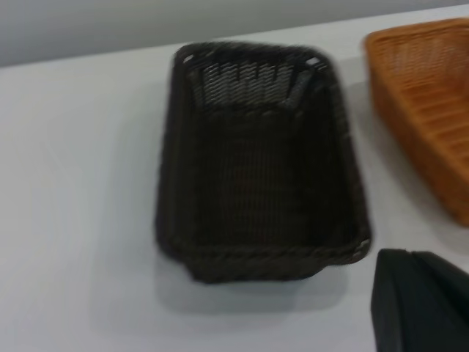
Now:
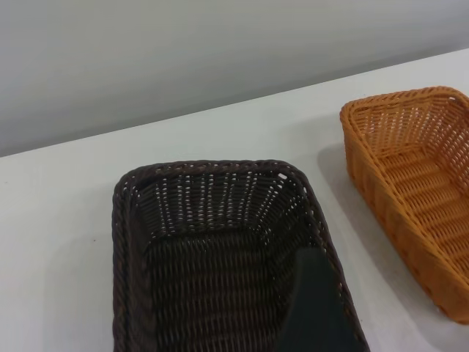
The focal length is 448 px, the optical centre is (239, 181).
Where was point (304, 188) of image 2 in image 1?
[327, 71]
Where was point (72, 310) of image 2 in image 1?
[133, 160]
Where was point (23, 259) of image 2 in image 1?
[98, 124]
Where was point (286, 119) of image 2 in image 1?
[327, 43]
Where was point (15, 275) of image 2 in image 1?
[91, 133]
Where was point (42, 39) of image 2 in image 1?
out of view
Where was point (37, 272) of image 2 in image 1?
[109, 133]
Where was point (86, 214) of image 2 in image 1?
[148, 99]
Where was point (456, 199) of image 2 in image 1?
out of view
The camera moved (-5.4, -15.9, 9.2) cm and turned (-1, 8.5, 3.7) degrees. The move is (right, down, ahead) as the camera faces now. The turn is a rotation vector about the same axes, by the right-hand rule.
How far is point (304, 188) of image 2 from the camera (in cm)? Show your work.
Match in image 1: (327, 71)
Lens distortion: small
With the camera's turn undone = (327, 71) rotated by (1, -8.5, -3.7) degrees = (252, 61)
Shift in y = 61 - 188 = -127 px
Pixels from centre = 61 - 181 = -120 px
Depth = (focal length * move down - pixels from centre * move ahead) / shift = (448 * (-15.9) - (-120) * 9.2) / (-127) = (-7123.2 - (-1104)) / (-127) = -6019.2 / (-127) = 47.4 cm
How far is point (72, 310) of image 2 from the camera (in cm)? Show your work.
Match in image 1: (133, 160)
Lens distortion: small
With the camera's turn undone = (133, 160) rotated by (1, -8.5, -3.7) degrees = (58, 160)
Shift in y = 160 - 310 = -150 px
Pixels from centre = 160 - 181 = -21 px
Depth = (focal length * move down - pixels from centre * move ahead) / shift = (448 * (-15.9) - (-21) * 9.2) / (-150) = (-7123.2 - (-193.2)) / (-150) = -6930 / (-150) = 46.2 cm
